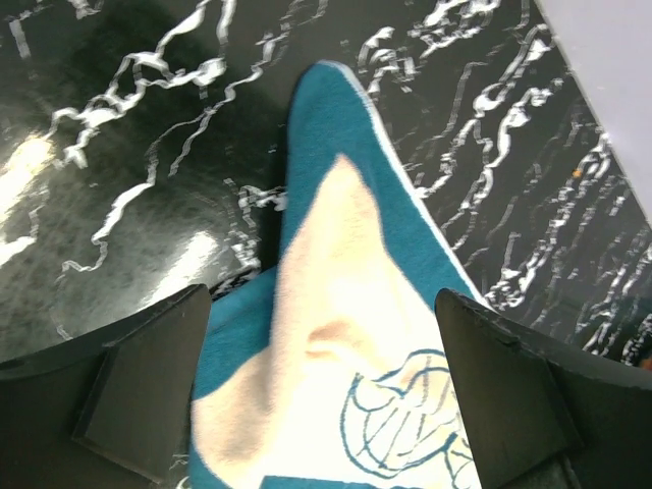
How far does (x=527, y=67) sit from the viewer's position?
14.31 inches

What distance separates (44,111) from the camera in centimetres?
22.0

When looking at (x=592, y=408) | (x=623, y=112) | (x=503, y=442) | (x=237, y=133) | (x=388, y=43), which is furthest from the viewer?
(x=623, y=112)

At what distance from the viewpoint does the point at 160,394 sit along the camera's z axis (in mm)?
106

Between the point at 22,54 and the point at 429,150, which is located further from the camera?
the point at 429,150

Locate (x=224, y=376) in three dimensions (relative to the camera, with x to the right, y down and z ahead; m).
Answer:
(-0.077, 0.096, 0.296)

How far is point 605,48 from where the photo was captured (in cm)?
34.8

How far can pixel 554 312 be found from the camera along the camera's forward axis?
1.595 ft

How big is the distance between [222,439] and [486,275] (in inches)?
11.64

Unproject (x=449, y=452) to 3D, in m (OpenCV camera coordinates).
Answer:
(0.145, 0.243, 0.469)

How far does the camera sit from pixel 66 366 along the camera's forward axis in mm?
74

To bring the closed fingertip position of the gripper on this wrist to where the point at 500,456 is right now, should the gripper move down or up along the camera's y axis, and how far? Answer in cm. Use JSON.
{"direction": "down", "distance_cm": 3.1}

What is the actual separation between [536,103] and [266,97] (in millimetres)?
270

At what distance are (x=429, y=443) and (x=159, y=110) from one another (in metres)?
0.428

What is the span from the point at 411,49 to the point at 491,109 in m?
0.102

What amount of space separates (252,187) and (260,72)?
0.077m

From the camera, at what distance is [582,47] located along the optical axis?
0.360m

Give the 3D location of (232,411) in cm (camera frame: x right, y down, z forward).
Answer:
(-7.3, 12.6, 30.5)

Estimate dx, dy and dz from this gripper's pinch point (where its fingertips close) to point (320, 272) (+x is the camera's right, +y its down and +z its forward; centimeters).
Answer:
(-0.3, -0.1, 15.2)

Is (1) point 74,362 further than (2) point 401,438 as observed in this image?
No

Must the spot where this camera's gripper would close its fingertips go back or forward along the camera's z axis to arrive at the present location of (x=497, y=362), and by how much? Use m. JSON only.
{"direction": "back", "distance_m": 0.051}

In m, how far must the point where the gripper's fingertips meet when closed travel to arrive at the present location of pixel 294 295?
0.144

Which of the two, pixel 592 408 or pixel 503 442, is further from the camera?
pixel 503 442

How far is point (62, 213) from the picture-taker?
0.237 meters

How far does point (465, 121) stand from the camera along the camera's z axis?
1.145 feet

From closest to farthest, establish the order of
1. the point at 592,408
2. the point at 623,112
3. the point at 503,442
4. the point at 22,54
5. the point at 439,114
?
1. the point at 592,408
2. the point at 503,442
3. the point at 22,54
4. the point at 439,114
5. the point at 623,112

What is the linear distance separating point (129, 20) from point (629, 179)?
54.6 cm
